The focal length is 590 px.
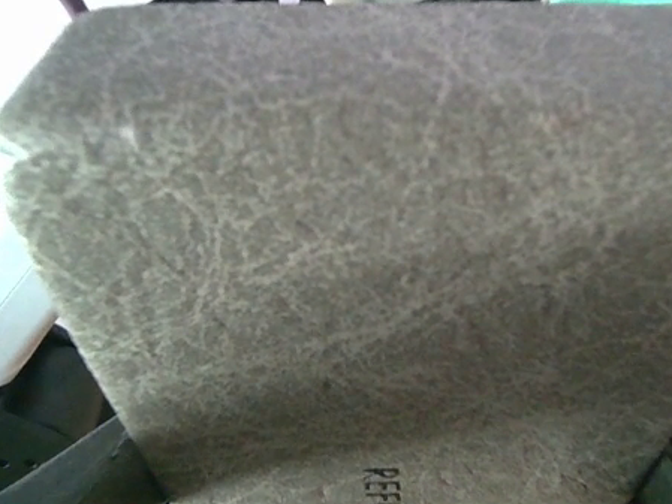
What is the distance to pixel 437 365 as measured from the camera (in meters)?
0.061

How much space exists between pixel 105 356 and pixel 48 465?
18 millimetres

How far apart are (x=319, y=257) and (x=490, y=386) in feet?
0.083

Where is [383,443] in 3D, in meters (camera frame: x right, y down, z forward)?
(0.006, 0.023, 0.072)

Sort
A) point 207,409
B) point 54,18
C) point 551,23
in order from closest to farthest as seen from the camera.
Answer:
point 551,23
point 207,409
point 54,18

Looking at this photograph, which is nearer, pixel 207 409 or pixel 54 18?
pixel 207 409

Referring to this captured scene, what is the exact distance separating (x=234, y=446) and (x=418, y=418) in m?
0.023

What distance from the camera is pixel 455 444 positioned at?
0.071 m

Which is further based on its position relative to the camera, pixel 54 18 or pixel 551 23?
pixel 54 18

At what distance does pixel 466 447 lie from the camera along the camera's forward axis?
0.235 feet

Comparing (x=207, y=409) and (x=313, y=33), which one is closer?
(x=313, y=33)

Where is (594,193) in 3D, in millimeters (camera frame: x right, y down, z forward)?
(21, -5, 46)

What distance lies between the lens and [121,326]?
61mm

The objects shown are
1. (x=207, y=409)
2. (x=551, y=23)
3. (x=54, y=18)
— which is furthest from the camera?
(x=54, y=18)

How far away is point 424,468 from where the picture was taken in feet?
0.249

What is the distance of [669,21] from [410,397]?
45 mm

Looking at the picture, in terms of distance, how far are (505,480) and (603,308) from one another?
3.4 centimetres

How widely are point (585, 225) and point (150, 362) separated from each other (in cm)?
4.6

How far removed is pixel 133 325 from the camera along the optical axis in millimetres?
60

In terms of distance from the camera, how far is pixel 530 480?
7.6 centimetres

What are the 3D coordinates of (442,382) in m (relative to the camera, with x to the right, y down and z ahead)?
(0.011, 0.014, 0.063)

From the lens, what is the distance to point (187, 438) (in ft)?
0.240

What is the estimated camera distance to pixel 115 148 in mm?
47
